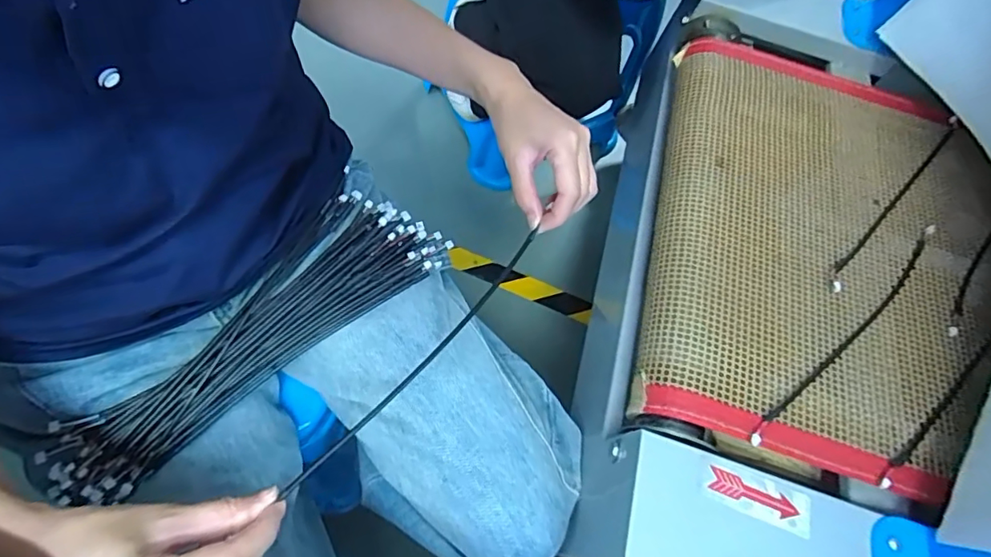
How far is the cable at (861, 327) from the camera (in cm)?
42.5
